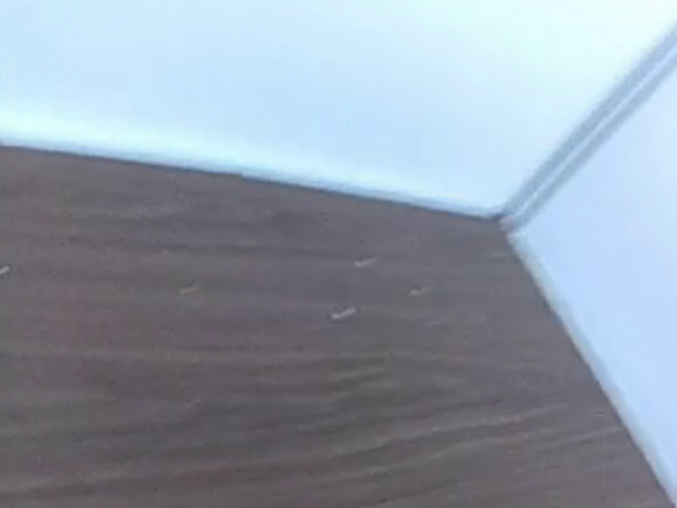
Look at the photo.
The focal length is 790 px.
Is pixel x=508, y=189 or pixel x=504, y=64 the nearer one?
pixel x=504, y=64
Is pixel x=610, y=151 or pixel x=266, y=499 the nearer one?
pixel x=266, y=499
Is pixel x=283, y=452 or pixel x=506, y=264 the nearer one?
pixel x=283, y=452
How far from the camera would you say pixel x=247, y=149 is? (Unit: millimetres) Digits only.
726
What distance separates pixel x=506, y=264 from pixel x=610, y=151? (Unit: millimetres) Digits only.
192
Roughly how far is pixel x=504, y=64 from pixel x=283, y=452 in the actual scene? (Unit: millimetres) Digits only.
470
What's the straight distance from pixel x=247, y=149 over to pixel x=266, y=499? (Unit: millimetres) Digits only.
354
